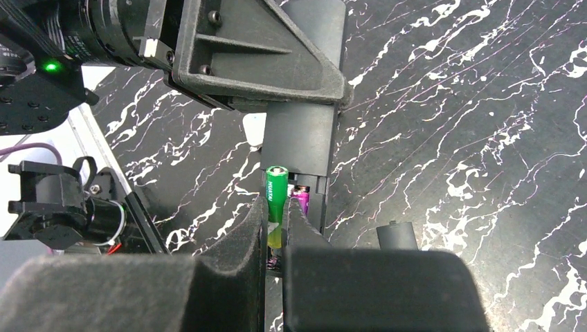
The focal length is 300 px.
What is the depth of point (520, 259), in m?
0.292
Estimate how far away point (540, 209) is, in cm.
30.0
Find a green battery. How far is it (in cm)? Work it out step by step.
Position in the image: (277, 173)
Edges: (274, 248), (277, 166)
Apparent span = sqrt((277 - 274)^2 + (248 - 166)^2) = 82 px
True span: about 3.8 cm
Depth = focal length * true span / apparent span = 300 * 3.8 / 82 = 13.9 cm
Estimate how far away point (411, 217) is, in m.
0.333
